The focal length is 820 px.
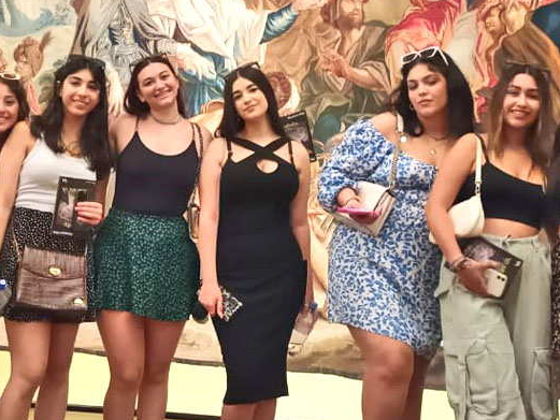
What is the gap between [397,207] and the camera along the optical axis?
11.1 feet

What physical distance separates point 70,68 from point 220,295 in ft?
3.74

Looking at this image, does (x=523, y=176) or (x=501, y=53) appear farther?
(x=501, y=53)

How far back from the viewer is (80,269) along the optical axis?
3.29 meters

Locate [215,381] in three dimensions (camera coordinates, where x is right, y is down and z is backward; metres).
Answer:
(-0.50, 1.32, -6.29)

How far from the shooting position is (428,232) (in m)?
3.40

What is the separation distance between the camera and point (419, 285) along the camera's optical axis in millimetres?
3354

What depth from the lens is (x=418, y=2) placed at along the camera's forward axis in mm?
6298

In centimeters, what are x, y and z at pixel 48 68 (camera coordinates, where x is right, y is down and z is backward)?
(-196, -121, -682)

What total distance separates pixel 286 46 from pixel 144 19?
121cm

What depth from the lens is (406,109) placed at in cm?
353

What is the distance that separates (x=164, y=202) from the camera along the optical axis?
3466 millimetres

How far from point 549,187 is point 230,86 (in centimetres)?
134

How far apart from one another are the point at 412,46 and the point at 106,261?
3623 mm

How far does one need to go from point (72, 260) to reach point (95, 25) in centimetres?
396

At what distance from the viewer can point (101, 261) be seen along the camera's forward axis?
3.43 metres

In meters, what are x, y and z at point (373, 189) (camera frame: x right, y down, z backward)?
(0.36, -0.08, -3.30)

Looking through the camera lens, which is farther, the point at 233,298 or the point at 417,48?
the point at 417,48

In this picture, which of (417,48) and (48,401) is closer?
(48,401)

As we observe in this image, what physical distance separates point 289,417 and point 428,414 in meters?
0.98

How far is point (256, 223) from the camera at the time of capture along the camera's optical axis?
138 inches
